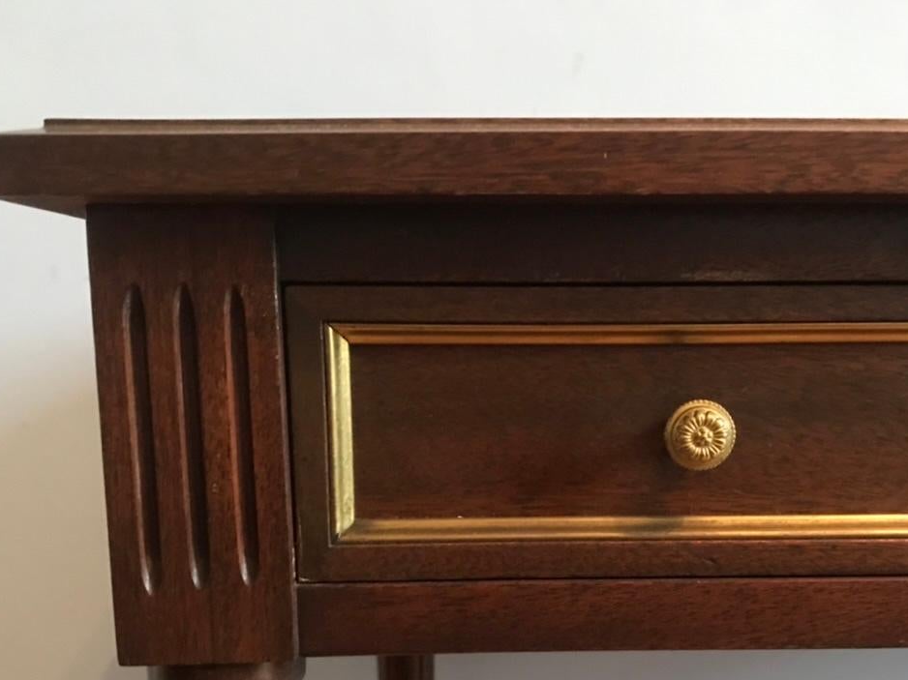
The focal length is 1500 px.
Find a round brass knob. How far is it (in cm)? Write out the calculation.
Pixel: (700, 434)
Edge pixels: (667, 451), (731, 419)
Span in the image = √((731 − 667)² + (451 − 419)²) = 72 px
Physical span ≈ 2.3 cm
Depth = focal length × physical span / span in the image = 1500 × 2.3 / 72 = 47.9 cm
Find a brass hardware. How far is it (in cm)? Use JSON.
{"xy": [701, 524], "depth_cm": 49.8}
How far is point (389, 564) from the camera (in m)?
0.49
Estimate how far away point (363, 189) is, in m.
0.45
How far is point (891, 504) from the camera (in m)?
0.50
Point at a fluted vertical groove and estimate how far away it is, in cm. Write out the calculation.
Pixel: (142, 437)
Edge pixels: (132, 286), (152, 593)
Span in the image = √((152 − 132)² + (593 − 286)²) = 308 px
Physical span ≈ 9.8 cm
Depth = focal length × physical span / span in the image = 1500 × 9.8 / 308 = 47.7 cm
